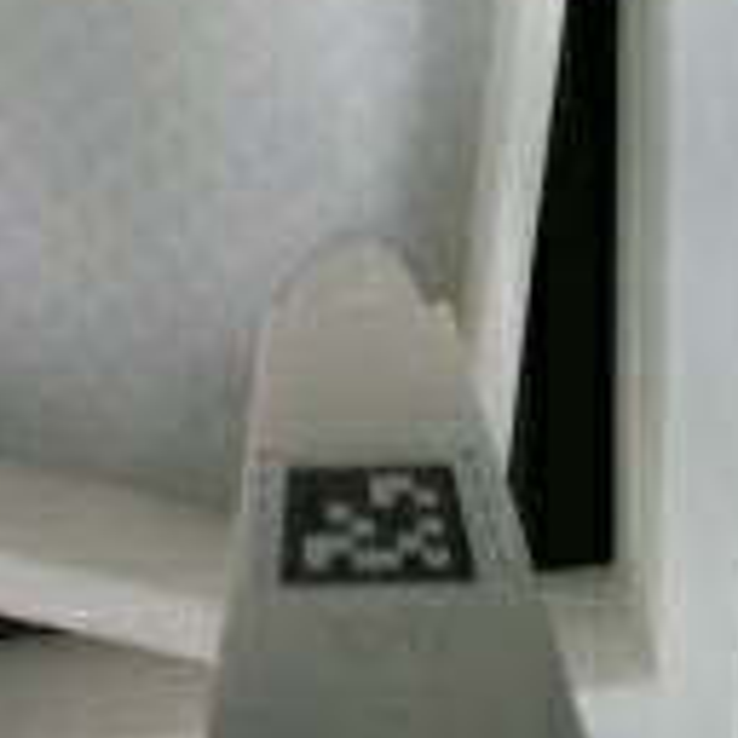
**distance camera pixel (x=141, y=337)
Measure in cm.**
17.4 centimetres

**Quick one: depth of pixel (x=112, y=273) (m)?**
0.173 metres

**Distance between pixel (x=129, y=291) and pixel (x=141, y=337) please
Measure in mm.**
5 millimetres

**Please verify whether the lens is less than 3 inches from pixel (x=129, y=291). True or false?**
false

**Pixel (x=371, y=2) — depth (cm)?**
16.6 centimetres

